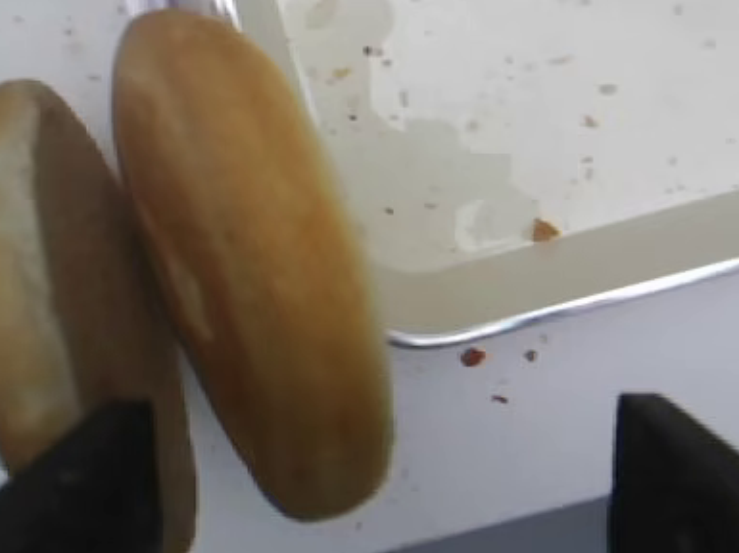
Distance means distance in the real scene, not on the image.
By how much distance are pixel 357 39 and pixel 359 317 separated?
0.099 meters

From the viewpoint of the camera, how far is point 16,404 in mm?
130

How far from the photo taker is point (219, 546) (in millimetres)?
242

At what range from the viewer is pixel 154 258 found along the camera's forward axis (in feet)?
0.566

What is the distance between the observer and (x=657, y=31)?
0.700 ft

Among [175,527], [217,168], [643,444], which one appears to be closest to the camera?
[643,444]

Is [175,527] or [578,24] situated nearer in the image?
[175,527]

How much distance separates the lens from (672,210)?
0.732ft

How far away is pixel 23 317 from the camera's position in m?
0.131

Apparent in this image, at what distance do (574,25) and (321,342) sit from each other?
0.389 feet

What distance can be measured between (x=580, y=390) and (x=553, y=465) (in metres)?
0.021

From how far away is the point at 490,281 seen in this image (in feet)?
0.708

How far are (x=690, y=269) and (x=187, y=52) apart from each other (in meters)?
0.121

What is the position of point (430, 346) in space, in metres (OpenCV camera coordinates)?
(0.013, 0.015, 0.205)

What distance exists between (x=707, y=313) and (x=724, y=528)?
0.507 ft

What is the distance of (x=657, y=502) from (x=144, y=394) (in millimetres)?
95

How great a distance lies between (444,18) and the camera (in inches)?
8.26

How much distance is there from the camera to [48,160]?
15.3 cm

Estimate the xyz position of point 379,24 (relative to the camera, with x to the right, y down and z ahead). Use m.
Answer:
(0.002, -0.057, 0.209)

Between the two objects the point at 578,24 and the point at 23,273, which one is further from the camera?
the point at 578,24

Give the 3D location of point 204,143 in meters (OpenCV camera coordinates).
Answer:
(-0.023, -0.019, 0.131)

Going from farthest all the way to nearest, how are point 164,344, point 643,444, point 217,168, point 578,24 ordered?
point 578,24
point 164,344
point 217,168
point 643,444

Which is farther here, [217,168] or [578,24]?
[578,24]
